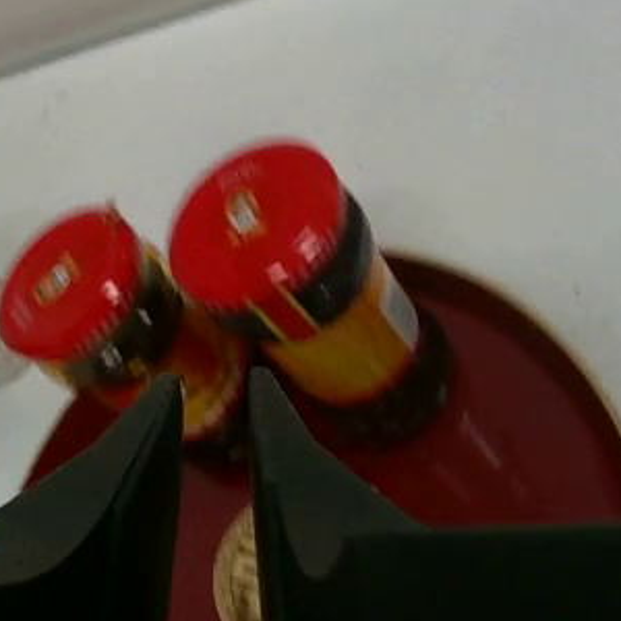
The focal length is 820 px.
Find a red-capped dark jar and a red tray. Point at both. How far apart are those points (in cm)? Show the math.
Red-capped dark jar: at (272, 249), depth: about 26.2 cm
Red tray: at (524, 446), depth: about 32.5 cm
Difference across the image: about 12.9 cm
Depth difference = 32.5 - 26.2 = 6.3 cm
Straight-line distance = sqrt(difference across the image^2 + depth difference^2) = sqrt(12.9^2 + 6.3^2) = 14.4 cm
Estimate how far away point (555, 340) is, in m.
0.315
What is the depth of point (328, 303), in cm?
26.9
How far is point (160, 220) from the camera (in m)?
0.514
